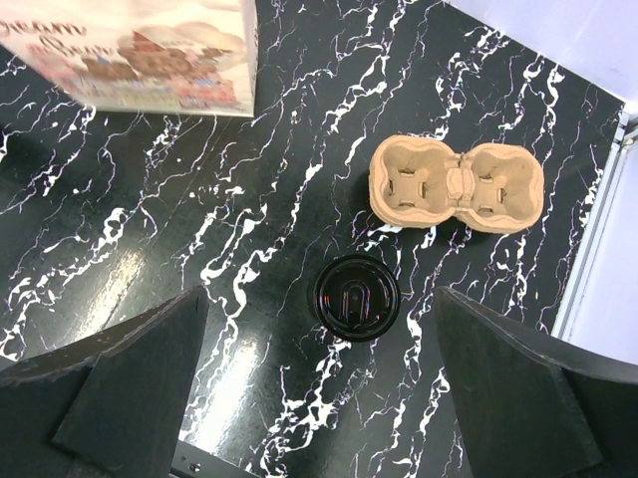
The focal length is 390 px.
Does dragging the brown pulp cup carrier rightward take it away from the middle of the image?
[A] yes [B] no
[A] yes
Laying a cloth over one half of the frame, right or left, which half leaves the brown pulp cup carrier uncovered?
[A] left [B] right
[A] left
